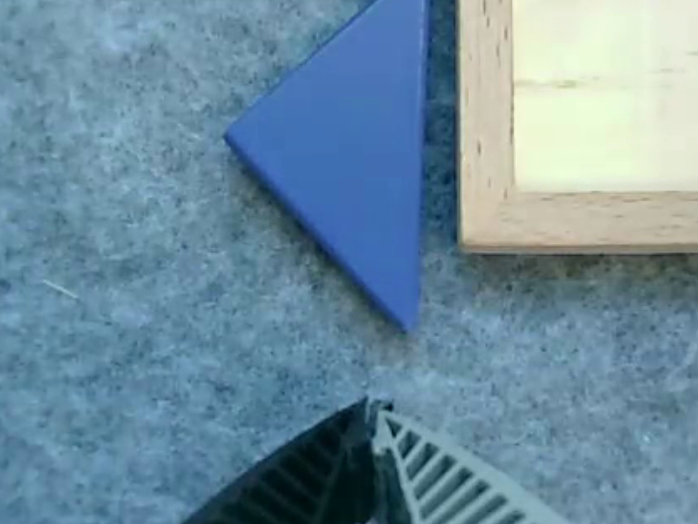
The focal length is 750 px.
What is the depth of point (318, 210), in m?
0.126
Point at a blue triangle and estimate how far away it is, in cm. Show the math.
Position in the image: (335, 136)
Opposite edges: (226, 137), (422, 144)
Apparent size = √((422 - 226)² + (144 - 137)²) = 196 px
Actual size ≈ 3.3 cm
Depth = focal length × actual size / apparent size = 750 × 3.3 / 196 = 12.6 cm
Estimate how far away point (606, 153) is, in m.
0.135
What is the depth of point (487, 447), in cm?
13.3
